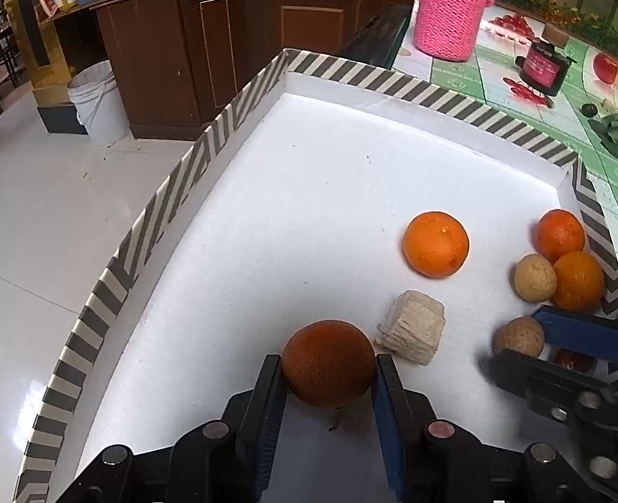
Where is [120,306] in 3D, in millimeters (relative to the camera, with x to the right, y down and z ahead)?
(-70, 19, 113)

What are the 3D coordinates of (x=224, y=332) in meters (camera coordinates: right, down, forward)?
(-0.034, 0.032, 0.132)

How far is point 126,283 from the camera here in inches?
4.47

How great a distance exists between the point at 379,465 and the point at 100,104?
1.758 m

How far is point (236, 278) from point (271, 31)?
1.288 metres

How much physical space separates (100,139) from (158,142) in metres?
0.366

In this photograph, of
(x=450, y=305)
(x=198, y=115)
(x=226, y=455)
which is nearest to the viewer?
(x=226, y=455)

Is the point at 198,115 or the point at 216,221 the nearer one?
the point at 216,221

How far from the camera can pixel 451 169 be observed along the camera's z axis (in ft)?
0.662

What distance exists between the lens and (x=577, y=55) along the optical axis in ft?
1.174

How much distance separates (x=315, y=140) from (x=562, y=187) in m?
0.181

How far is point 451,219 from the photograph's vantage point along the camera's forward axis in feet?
0.477

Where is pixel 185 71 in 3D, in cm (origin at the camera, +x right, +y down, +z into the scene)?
(-48.5, -70.1, 115.1)

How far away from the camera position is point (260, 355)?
128mm

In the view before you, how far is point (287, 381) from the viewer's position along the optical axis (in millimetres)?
105

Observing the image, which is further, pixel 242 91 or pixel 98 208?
pixel 98 208

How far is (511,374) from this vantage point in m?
0.111

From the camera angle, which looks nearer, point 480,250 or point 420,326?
point 420,326

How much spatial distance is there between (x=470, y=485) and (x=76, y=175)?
1790 mm

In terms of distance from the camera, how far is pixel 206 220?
0.161 m

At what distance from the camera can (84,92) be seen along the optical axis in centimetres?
123.6

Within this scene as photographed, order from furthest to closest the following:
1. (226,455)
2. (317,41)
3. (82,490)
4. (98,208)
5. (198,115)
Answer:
(198,115), (98,208), (317,41), (226,455), (82,490)

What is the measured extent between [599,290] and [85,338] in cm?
22.5
